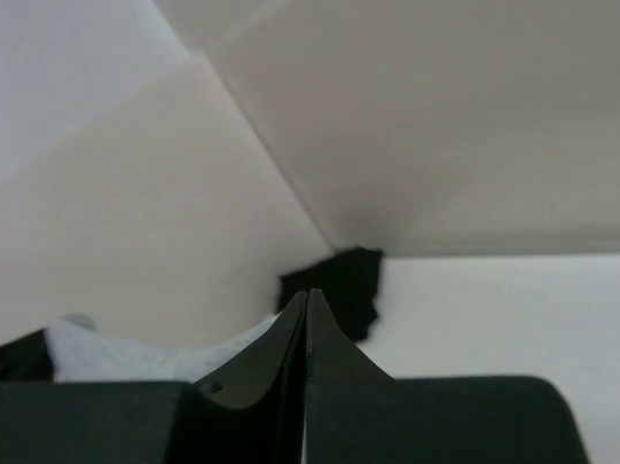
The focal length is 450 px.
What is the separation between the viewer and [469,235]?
2.768ft

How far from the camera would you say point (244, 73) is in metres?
0.93

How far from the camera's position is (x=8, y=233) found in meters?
0.69

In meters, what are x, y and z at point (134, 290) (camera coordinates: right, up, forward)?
(-0.313, -0.105, 0.812)

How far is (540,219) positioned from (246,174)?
586mm

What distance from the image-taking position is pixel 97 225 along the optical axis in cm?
77.3

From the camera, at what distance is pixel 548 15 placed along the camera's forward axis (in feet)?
1.73

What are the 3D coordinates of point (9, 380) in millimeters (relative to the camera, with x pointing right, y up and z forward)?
(-241, -120, 363)

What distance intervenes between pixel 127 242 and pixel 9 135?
0.785 feet

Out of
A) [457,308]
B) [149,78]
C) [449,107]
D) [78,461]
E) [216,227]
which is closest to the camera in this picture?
[78,461]

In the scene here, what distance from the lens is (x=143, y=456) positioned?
0.03 metres

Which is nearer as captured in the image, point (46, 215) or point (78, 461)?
point (78, 461)

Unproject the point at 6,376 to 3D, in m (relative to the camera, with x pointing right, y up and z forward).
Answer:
(-0.248, -0.118, 0.369)

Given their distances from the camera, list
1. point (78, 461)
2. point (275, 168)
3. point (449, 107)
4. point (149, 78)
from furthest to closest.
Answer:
1. point (275, 168)
2. point (149, 78)
3. point (449, 107)
4. point (78, 461)

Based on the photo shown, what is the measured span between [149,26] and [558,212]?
79.5cm

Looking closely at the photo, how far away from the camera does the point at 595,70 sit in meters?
0.53

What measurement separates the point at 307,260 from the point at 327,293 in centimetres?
21.1

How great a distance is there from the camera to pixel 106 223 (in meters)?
0.78

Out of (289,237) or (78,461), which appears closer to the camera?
(78,461)

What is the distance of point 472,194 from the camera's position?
2.533 ft

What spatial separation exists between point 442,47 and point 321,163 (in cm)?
38.8

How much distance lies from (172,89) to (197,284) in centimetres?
38.0

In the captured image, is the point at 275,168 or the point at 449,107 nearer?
the point at 449,107
